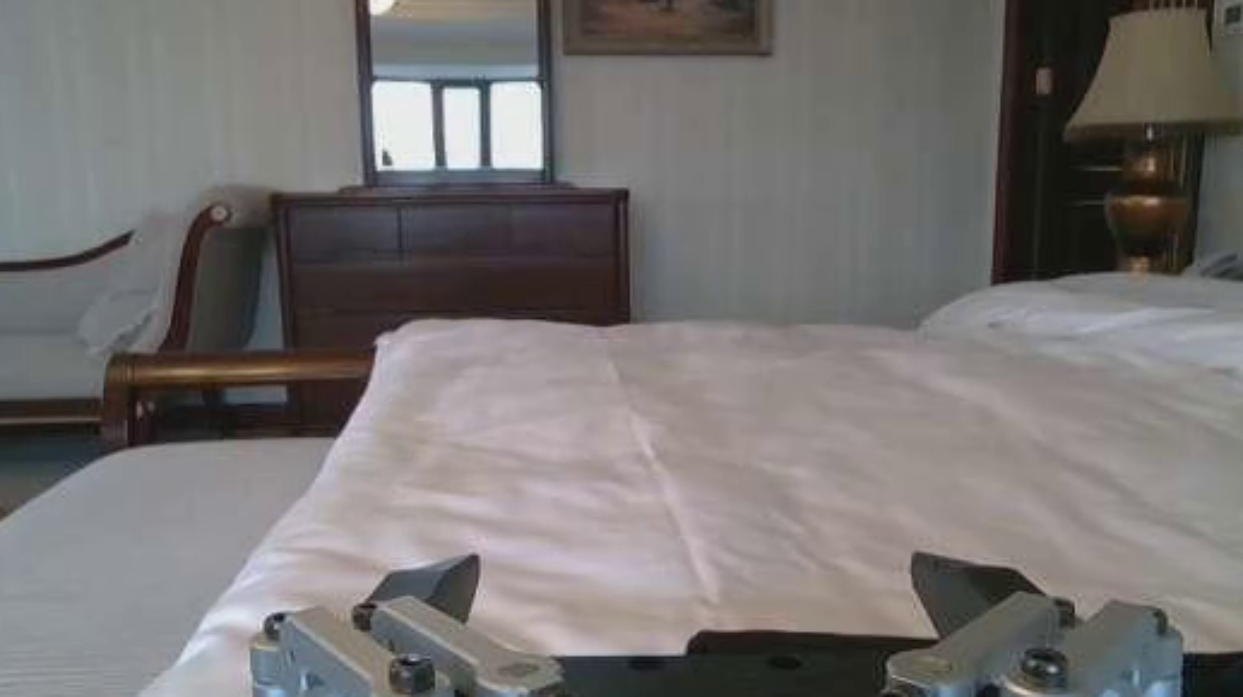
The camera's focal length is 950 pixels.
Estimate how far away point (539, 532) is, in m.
0.653
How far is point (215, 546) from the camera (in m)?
1.119
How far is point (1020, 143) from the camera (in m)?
3.716
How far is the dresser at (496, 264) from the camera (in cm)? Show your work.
Real size ≈ 112.2 cm
Opposite edges: (279, 271), (625, 260)
Size in the image = √((625 - 279)² + (271 - 260)²) = 346 px
Distance = focal length · real size / size in the image = 950 · 112.2 / 346 = 308.1 cm
